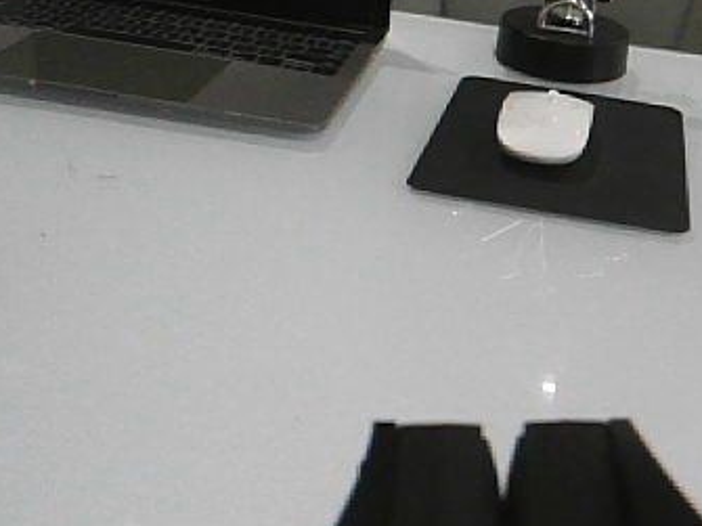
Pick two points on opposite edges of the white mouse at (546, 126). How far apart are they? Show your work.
Physical size ≈ 5.6 cm
Edge pixels: (499, 115), (586, 137)
Size in the image = √((586 − 499)² + (137 − 115)²) = 90 px
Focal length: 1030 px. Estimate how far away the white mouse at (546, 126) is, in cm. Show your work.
Distance from the camera = focal length × physical size ÷ size in the image = 1030 × 5.6 ÷ 90 = 64.1 cm
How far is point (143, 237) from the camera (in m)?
0.507
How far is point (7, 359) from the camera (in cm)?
41.0
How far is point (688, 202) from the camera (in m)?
0.618
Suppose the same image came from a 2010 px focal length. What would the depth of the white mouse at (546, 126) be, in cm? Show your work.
Distance from the camera = focal length × physical size ÷ size in the image = 2010 × 5.6 ÷ 90 = 125.1 cm
